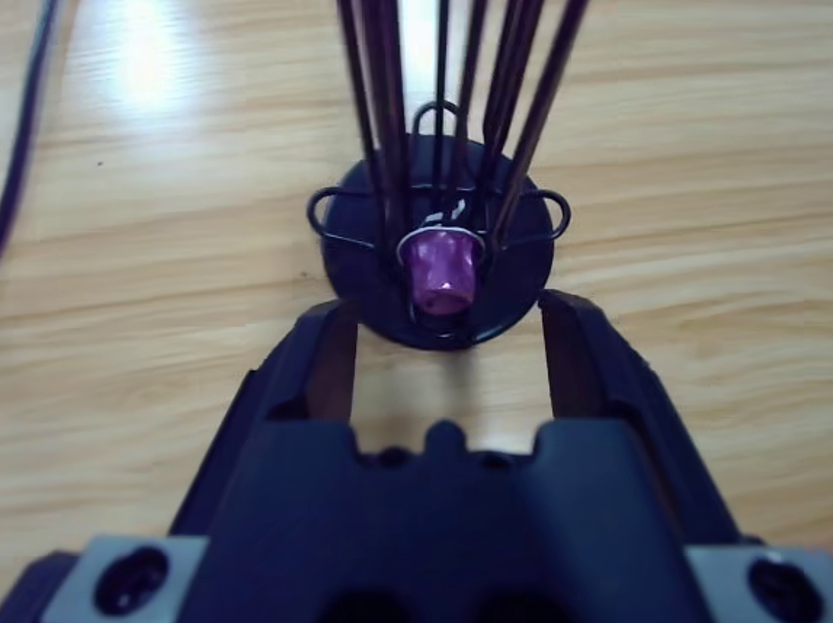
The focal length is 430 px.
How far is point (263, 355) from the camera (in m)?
0.19
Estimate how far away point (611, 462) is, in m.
0.06
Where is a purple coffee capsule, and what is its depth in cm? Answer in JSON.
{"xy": [439, 257], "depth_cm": 16.7}
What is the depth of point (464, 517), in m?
0.06
